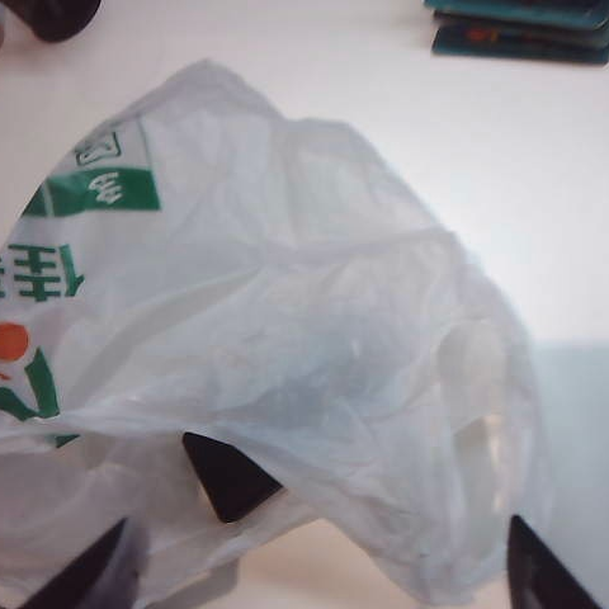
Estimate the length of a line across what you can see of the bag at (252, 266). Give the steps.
Real span ≈ 28.6 cm
Endpoints: (251, 89), (255, 545)
Apparent span = √((255 − 251)² + (545 − 89)²) = 456 px
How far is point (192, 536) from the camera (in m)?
0.382
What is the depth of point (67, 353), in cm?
23.9
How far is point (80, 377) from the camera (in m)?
0.239
